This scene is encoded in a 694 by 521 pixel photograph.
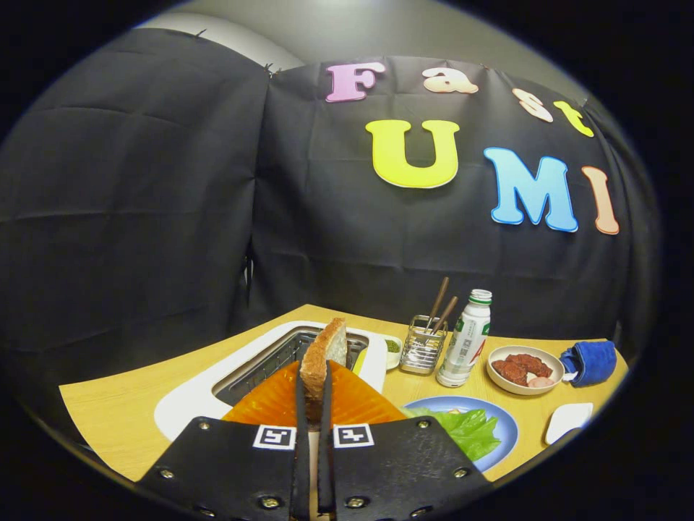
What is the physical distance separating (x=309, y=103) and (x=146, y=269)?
96.4 centimetres

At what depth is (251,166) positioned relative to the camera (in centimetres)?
77.9

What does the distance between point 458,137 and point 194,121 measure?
900 millimetres

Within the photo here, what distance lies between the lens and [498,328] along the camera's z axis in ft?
2.069

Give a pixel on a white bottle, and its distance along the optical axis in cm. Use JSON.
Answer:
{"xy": [466, 341], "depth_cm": 34.0}

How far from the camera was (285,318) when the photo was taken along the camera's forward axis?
689 millimetres

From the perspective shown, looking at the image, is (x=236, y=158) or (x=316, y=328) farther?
(x=236, y=158)

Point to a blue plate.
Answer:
[506,428]

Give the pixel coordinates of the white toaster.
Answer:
(187, 405)

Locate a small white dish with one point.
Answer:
[567,421]

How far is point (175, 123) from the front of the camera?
1.466 ft

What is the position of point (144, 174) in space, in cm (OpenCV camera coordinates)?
(-55.8, -29.0, 41.8)

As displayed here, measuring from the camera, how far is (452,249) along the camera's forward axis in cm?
67.1

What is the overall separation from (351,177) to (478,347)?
0.679 metres

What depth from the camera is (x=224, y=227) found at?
725 mm

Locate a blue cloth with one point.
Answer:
[589,361]

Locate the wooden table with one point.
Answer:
(116, 412)

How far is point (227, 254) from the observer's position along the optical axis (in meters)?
0.755

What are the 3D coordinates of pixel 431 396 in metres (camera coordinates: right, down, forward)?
(0.168, 0.282, 0.337)

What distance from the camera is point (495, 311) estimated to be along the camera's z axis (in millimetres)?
634

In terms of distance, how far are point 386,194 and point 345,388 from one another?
0.710 m

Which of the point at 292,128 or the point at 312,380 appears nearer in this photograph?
the point at 312,380

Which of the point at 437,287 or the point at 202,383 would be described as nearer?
the point at 202,383
